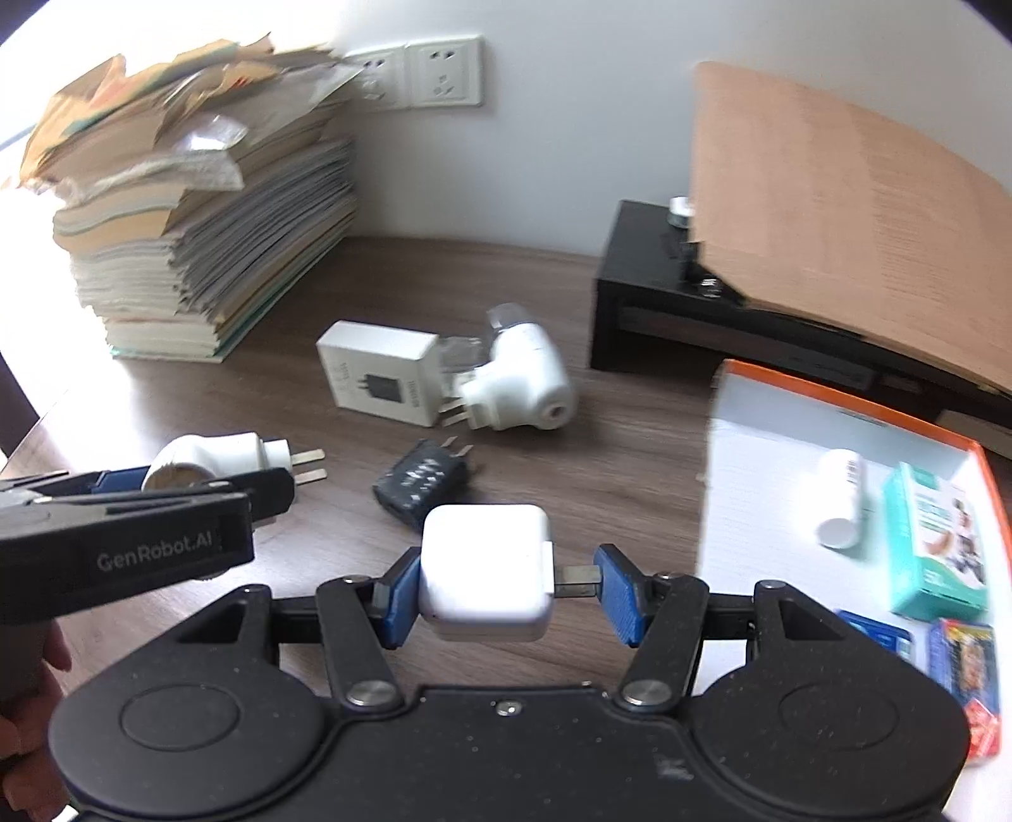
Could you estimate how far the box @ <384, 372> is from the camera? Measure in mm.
around 278 millimetres
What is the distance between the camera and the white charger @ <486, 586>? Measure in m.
around 0.119 metres
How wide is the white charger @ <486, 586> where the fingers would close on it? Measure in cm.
around 3.5 centimetres
